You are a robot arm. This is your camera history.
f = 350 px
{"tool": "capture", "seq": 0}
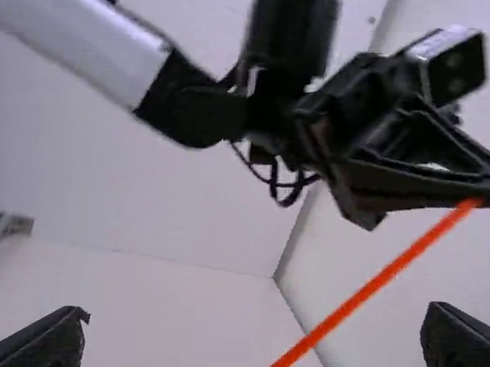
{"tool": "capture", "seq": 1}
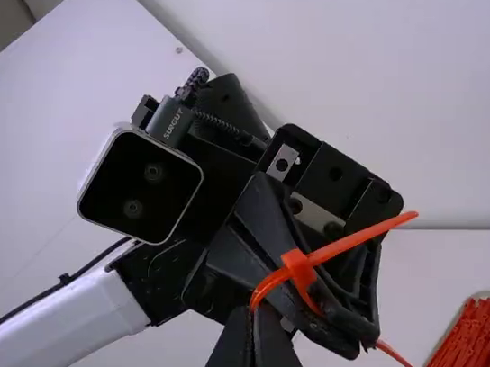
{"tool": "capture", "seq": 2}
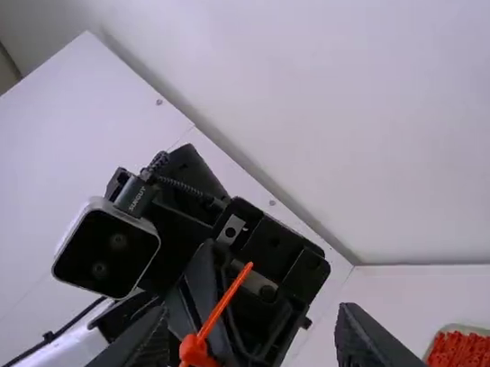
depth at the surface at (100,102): 0.92 m.
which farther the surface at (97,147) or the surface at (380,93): The surface at (97,147).
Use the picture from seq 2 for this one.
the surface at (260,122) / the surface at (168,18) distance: 0.29 m.
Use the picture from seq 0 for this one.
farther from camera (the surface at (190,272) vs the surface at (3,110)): The surface at (190,272).
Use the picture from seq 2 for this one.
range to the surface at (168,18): 0.76 m.
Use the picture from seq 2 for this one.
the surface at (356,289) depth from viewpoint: 0.91 m.
